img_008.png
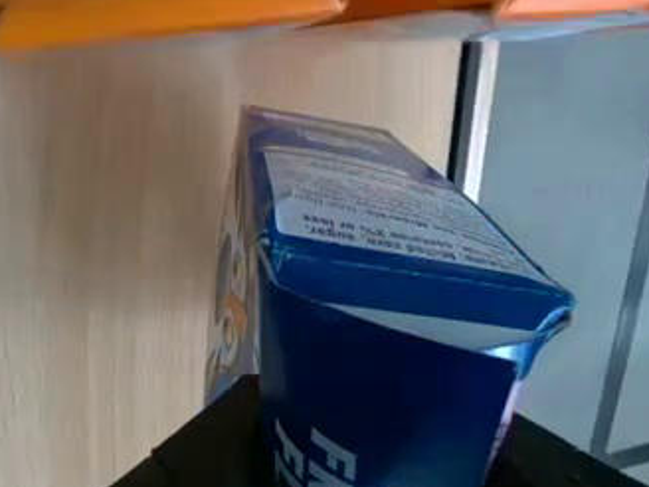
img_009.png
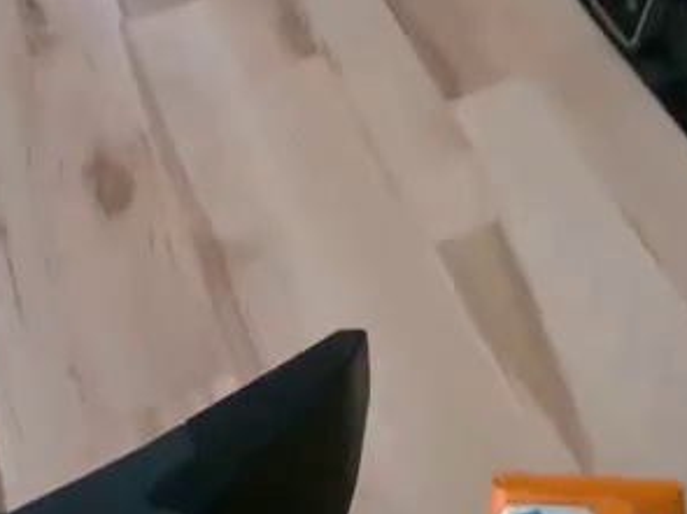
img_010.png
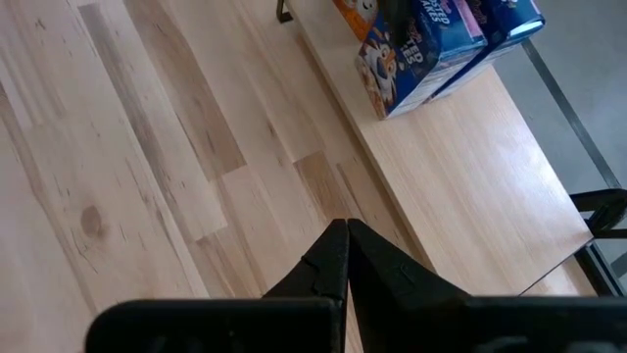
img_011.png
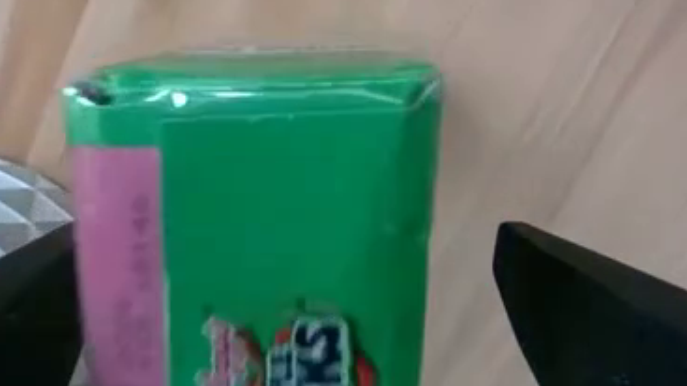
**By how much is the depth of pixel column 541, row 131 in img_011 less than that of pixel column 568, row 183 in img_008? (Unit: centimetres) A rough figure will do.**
135 cm.

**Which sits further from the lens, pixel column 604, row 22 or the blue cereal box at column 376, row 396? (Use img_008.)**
Pixel column 604, row 22.

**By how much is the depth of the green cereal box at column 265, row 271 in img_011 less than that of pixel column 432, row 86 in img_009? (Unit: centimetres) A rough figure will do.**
31 cm.

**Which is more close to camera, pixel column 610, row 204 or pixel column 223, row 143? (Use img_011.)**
Pixel column 223, row 143.

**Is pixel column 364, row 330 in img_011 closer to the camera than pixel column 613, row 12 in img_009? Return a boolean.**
True

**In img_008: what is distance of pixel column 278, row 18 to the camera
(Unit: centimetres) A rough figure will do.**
~7 cm.

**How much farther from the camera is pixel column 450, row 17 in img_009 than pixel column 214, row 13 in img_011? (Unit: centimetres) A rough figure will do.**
23 cm.

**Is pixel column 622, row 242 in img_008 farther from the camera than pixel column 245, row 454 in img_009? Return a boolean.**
True

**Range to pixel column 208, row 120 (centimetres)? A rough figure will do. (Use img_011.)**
~6 cm.

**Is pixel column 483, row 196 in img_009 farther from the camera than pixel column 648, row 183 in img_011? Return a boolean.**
True

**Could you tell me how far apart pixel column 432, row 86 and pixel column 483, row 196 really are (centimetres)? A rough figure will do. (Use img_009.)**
~7 cm.

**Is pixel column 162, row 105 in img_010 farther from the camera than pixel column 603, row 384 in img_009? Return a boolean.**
True

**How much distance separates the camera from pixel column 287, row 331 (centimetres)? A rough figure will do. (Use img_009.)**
~32 cm.

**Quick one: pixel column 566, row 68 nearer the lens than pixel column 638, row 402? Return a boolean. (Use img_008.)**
True

